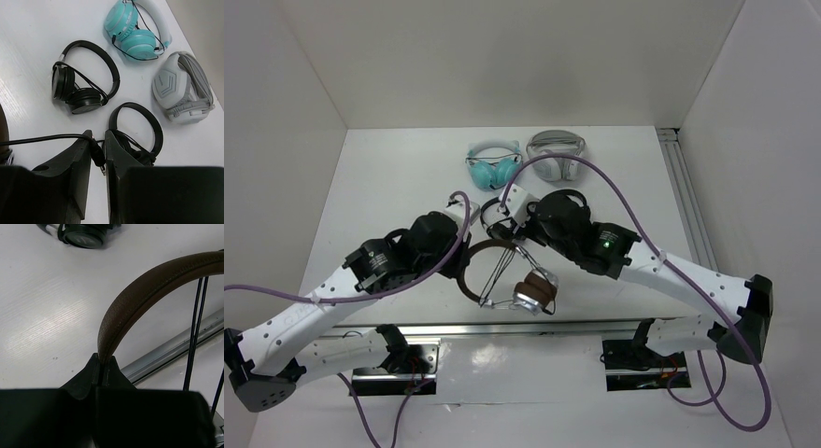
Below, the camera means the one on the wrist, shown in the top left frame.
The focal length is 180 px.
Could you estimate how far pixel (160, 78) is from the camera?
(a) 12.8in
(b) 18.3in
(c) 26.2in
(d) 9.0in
(b)

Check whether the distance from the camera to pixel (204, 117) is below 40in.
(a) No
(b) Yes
(b)

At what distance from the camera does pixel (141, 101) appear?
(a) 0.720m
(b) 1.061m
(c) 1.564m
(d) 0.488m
(d)

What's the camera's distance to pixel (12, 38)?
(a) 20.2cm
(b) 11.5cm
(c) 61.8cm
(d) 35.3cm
(d)

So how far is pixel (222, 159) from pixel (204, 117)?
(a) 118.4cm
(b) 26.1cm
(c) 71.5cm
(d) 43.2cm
(b)

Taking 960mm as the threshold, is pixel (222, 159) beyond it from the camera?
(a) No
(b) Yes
(a)

